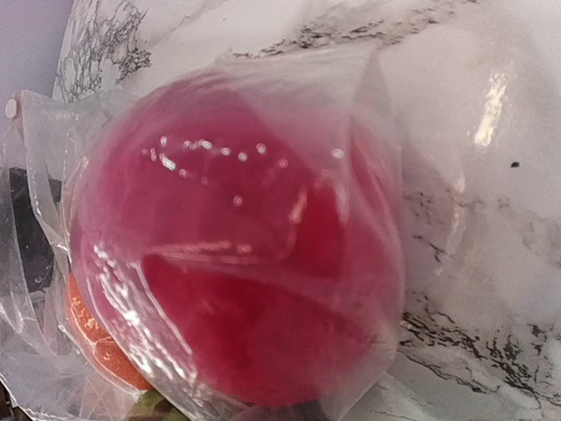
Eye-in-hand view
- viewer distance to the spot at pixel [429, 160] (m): 0.078
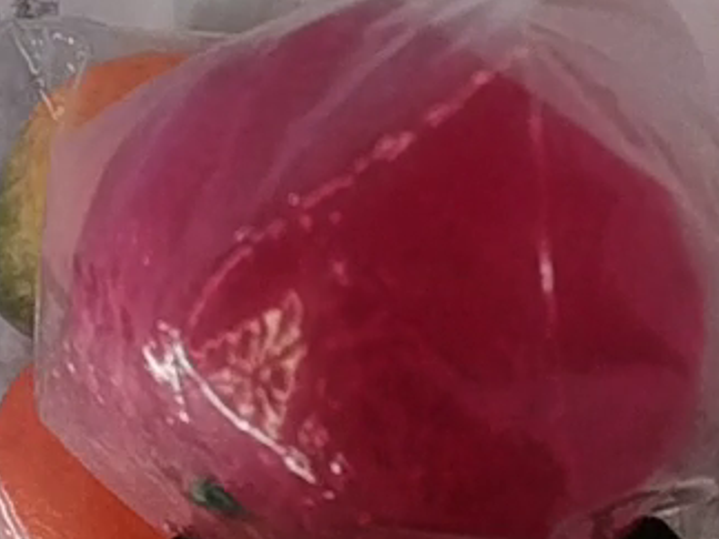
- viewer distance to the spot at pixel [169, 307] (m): 0.078
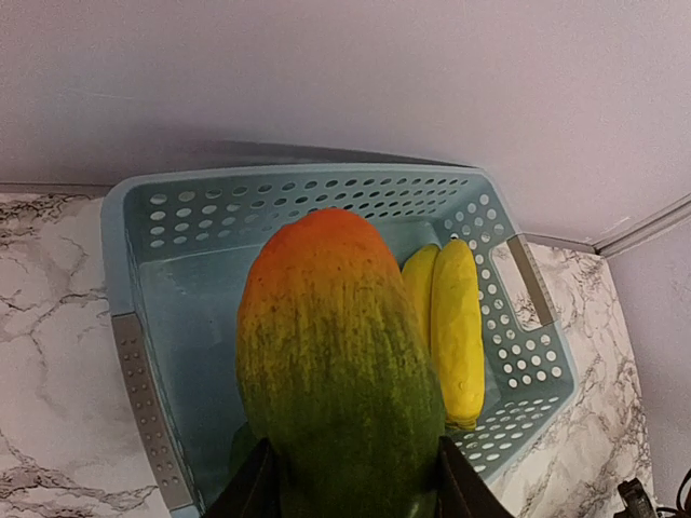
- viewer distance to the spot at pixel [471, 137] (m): 0.267
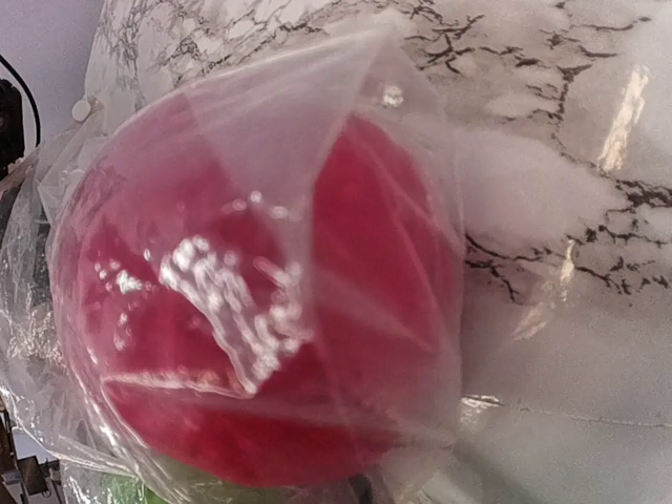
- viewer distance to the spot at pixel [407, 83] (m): 0.088
